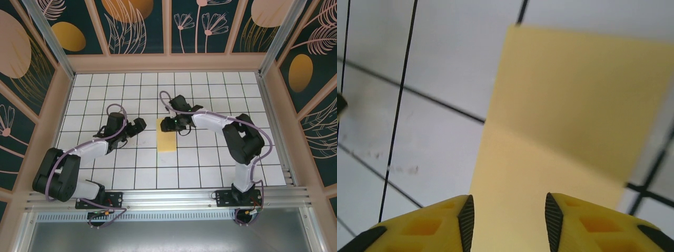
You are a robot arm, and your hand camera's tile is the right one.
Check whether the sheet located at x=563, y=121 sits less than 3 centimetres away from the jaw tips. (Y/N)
N
